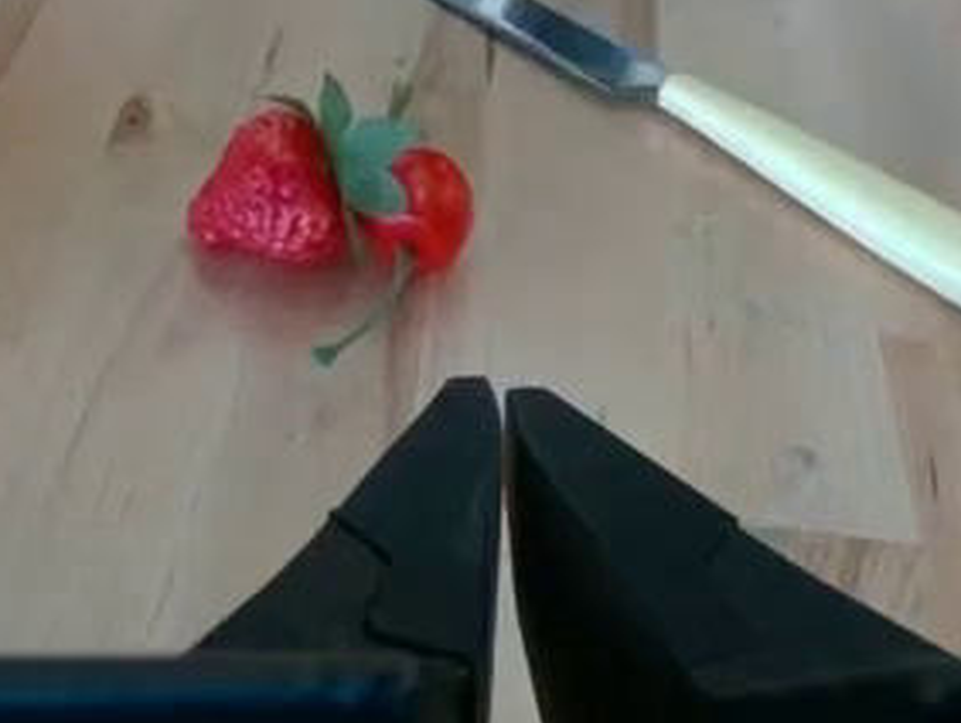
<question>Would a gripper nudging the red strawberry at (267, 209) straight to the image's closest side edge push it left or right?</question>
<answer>Left.</answer>
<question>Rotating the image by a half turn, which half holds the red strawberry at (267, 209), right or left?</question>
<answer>Right.</answer>
